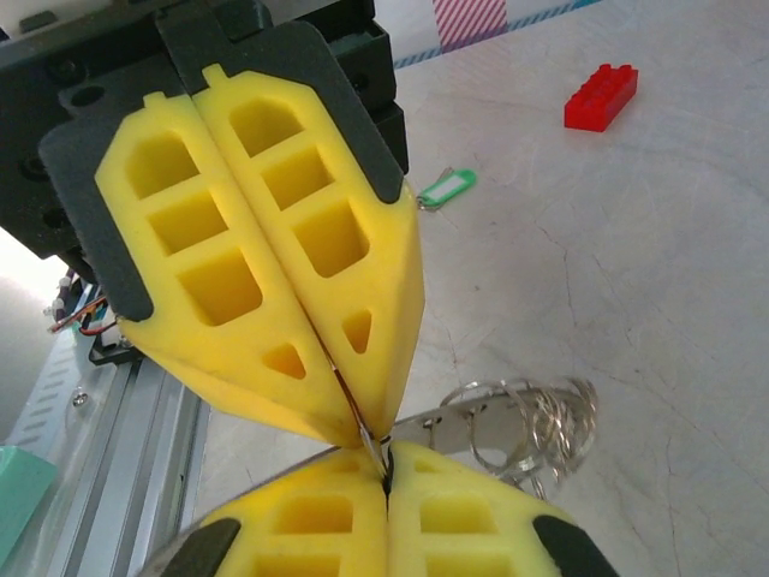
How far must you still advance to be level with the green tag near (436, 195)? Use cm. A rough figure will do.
29 centimeters

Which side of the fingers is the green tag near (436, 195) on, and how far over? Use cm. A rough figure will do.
right by 4 centimeters

